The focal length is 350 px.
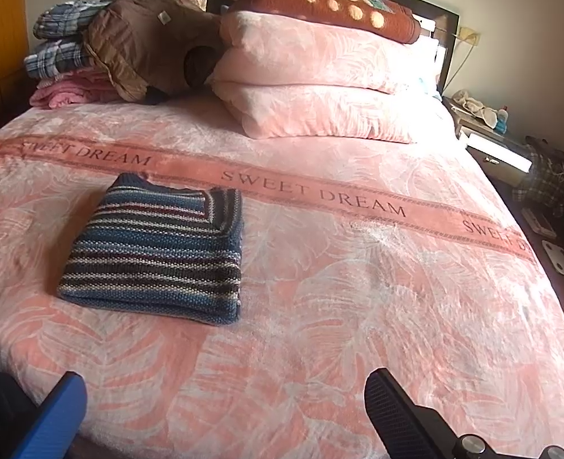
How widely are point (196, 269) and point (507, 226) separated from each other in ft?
3.077

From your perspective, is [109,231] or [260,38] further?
[260,38]

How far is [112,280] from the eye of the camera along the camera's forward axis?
0.439m

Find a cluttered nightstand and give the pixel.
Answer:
[492, 136]

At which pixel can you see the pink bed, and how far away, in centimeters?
(395,317), 53.7 centimeters

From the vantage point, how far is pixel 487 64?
1850 mm

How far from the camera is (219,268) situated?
0.472 metres

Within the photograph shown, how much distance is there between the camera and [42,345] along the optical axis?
362 millimetres

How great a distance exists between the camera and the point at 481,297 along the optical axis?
627 millimetres

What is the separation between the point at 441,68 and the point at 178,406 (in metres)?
2.241

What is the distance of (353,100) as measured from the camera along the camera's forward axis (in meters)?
0.992

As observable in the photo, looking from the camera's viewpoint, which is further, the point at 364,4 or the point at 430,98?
the point at 430,98

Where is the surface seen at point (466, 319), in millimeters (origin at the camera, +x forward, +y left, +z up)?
(569, -350, -152)

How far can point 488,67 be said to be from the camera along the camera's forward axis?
185.9 centimetres

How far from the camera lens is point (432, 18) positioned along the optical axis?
1.700 metres

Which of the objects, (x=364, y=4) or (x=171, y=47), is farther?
(x=171, y=47)

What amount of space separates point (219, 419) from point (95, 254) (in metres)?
0.291

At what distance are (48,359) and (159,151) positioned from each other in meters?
0.593

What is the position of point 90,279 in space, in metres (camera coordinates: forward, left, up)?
(0.436, 0.268, -0.066)
